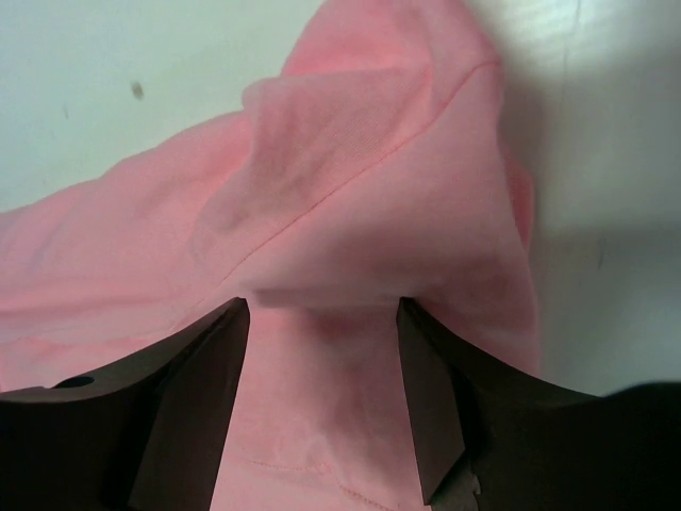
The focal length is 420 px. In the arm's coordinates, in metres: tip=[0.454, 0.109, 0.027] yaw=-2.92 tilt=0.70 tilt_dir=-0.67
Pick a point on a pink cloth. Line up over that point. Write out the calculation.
Pink cloth: at (360, 186)
Spot straight below the gripper: (327, 304)
Offset right in the picture ~ 0.011 m
Offset up in the picture ~ 0.045 m
Picture right, in the arm's axes = (cos(yaw), sin(yaw)) = (cos(-2.92), sin(-2.92)) = (-0.976, -0.220)
Picture up, in the arm's axes = (-sin(yaw), cos(yaw)) = (0.220, -0.976)
Move = offset right * picture right + offset up * picture up = 0.011 * (-0.976, -0.220) + 0.045 * (0.220, -0.976) = (-0.001, -0.046) m
Goal = tip + move = (0.454, 0.109) + (-0.001, -0.046) = (0.453, 0.063) m
Length of the move = sqrt((-0.001)**2 + (-0.046)**2) = 0.046 m
Lined up before moving (within 0.02 m)? 0.046 >= 0.02, so no
